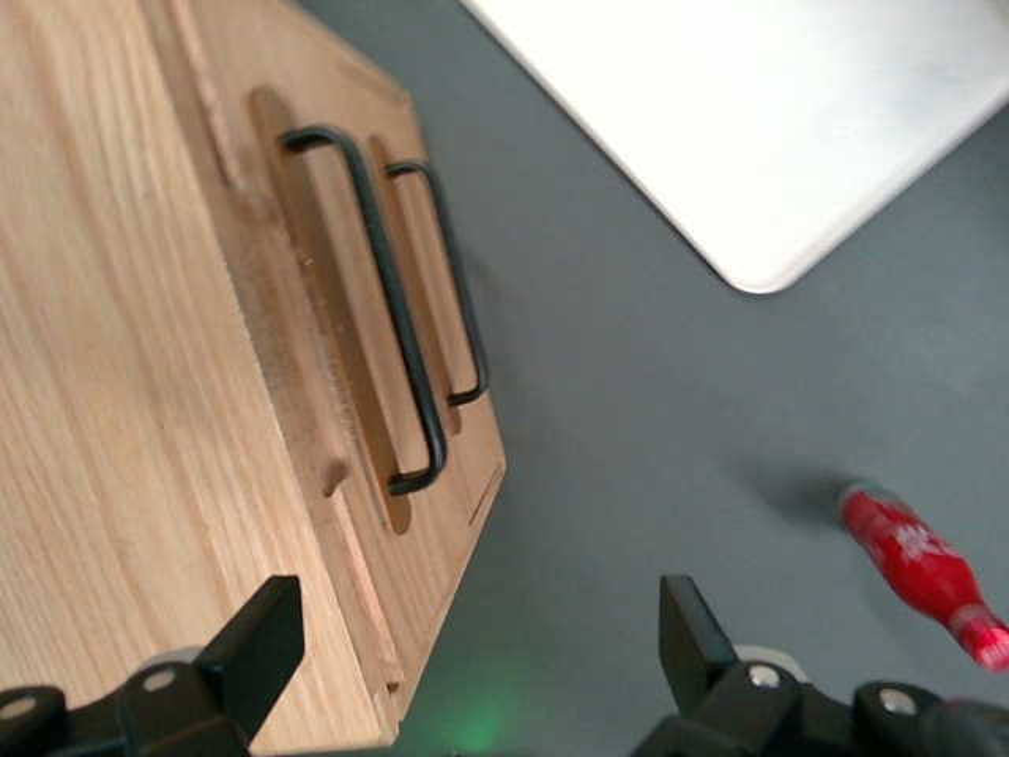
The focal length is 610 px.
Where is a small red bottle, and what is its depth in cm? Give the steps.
Position in the image: (923, 568)
Opposite edges: (905, 601), (955, 551)
Span in pixels = sqrt((955 - 905)^2 + (601 - 551)^2) = 71 px
Real span ≈ 5.2 cm
Depth = focal length * real span / span in pixels = 610 * 5.2 / 71 = 44.7 cm
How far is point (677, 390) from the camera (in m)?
0.544
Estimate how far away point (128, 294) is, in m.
0.222
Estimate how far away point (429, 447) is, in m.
0.287
